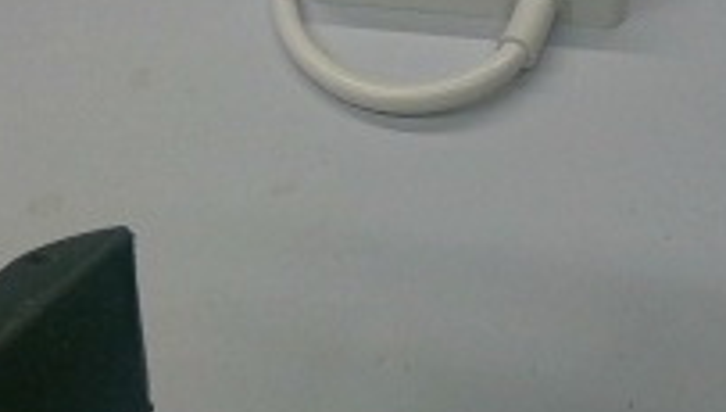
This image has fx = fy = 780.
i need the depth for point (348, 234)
6.8 inches
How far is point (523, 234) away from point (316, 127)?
2.3 inches
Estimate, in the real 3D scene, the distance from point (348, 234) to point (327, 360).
1.2 inches
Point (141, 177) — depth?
7.6 inches
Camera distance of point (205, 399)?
6.2 inches
